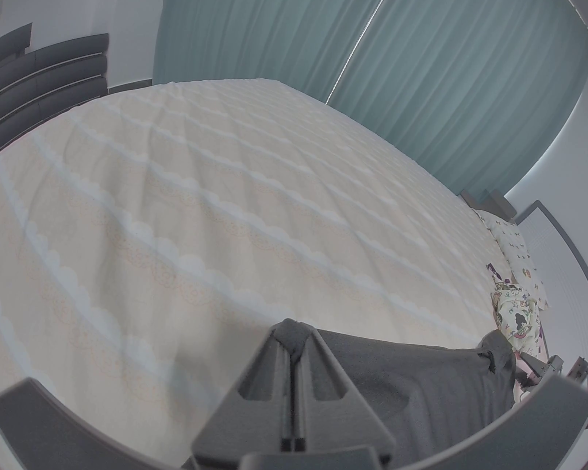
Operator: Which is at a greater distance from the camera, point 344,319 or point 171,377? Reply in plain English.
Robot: Point 344,319 lies farther out.
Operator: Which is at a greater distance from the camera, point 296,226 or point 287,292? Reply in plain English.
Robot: Point 296,226 lies farther out.
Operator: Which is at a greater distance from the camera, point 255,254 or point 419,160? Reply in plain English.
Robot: Point 419,160 lies farther out.
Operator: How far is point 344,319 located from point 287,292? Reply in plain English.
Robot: Just about 6 cm.
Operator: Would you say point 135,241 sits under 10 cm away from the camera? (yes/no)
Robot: No
